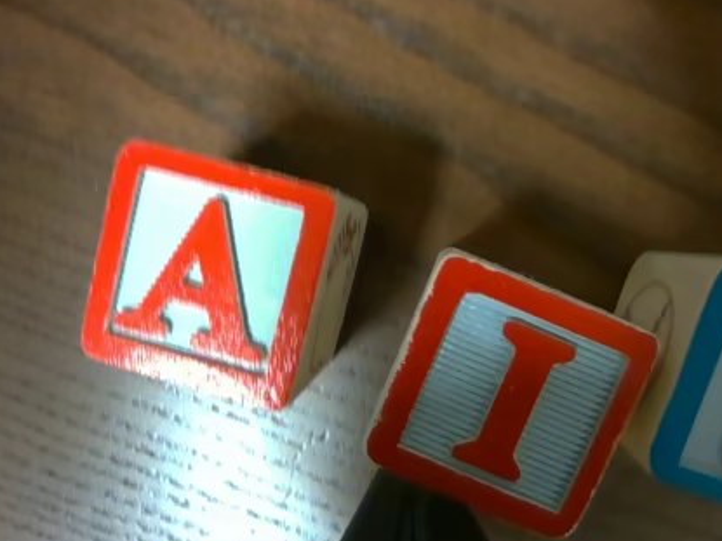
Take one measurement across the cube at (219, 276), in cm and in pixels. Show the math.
Real size ≈ 3.0 cm
Edges: (192, 386), (248, 167)
Size in the image = √((248 - 192)² + (386 - 167)²) = 226 px
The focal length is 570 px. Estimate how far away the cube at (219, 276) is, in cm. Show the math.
Distance = focal length · real size / size in the image = 570 · 3.0 / 226 = 7.6 cm
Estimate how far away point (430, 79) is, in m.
0.098
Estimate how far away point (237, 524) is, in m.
0.108
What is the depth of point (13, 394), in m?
0.109
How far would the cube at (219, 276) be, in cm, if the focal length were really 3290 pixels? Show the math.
Distance = focal length · real size / size in the image = 3290 · 3.0 / 226 = 43.7 cm
